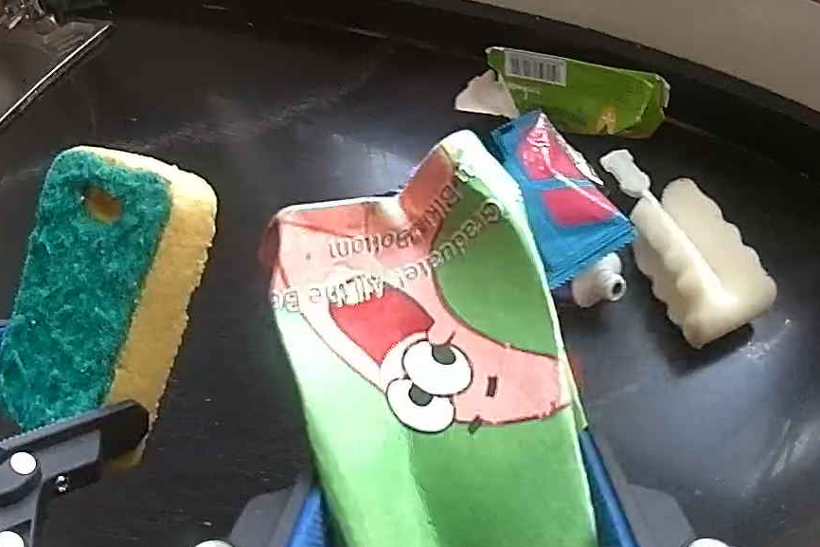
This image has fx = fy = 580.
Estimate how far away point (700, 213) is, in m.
0.272
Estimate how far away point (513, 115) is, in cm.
35.8
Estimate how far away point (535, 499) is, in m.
0.103
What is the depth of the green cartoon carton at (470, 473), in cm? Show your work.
Actual span ≈ 4.7 cm
Edge pixels: (331, 512), (577, 444)
Span in pixels = √((577 - 331)² + (512 - 444)²) = 255 px
Depth = focal length · actual span / span in pixels = 580 · 4.7 / 255 = 10.7 cm
